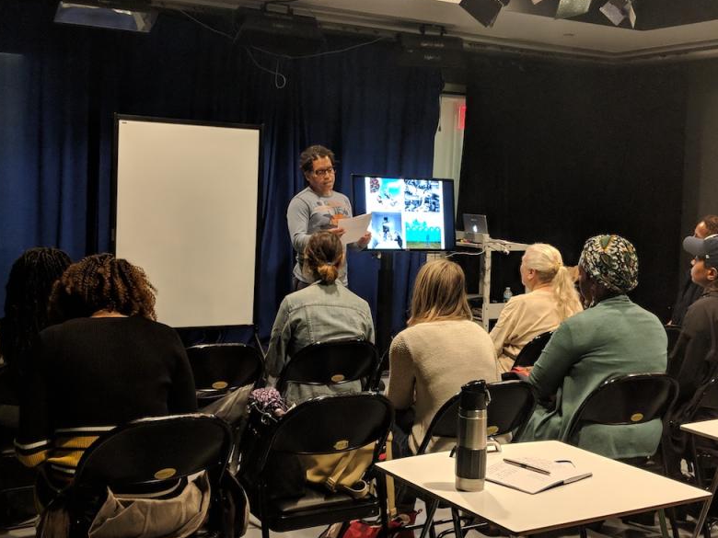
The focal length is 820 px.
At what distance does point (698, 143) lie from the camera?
747 centimetres

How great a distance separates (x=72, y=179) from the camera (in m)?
5.73

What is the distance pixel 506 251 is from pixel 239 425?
401 centimetres

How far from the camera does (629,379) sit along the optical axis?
2810 millimetres

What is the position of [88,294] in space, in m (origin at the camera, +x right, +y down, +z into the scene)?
(-0.76, 0.07, 2.30)

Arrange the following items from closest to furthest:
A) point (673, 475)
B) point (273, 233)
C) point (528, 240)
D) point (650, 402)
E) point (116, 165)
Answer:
point (650, 402) → point (673, 475) → point (116, 165) → point (273, 233) → point (528, 240)

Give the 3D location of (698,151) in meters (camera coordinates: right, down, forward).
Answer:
(3.10, -1.08, 7.48)

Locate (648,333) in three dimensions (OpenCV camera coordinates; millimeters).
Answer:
(1062, 236, 3000)

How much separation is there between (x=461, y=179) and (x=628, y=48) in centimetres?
184

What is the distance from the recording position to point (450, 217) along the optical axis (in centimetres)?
617

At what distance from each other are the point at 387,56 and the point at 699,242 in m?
3.52

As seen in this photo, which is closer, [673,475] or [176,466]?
[176,466]

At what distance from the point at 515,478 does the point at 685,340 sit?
1780 millimetres

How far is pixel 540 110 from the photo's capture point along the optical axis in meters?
7.65

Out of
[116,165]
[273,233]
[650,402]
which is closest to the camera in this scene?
[650,402]

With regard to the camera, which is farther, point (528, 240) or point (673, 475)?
point (528, 240)

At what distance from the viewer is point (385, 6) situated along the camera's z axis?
5.83 meters

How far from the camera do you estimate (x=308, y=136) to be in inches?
259

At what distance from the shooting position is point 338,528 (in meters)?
2.99

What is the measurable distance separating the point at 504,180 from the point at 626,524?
458 centimetres

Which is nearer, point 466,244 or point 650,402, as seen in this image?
point 650,402

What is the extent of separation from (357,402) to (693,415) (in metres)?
1.64

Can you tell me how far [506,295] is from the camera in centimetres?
693
